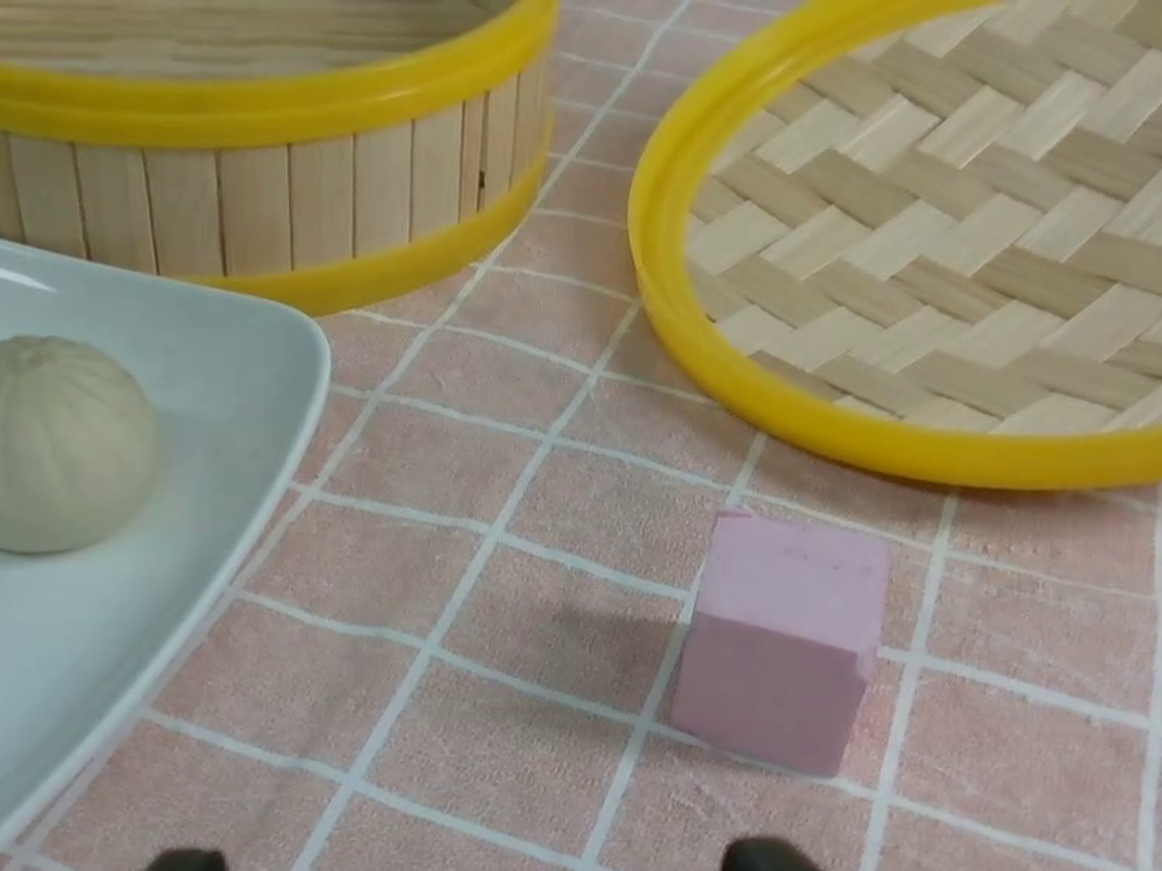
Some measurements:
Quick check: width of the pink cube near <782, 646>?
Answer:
Roughly 0.034 m.
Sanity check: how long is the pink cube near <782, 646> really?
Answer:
Roughly 0.049 m.
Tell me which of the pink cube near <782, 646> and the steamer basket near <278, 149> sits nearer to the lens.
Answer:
The pink cube.
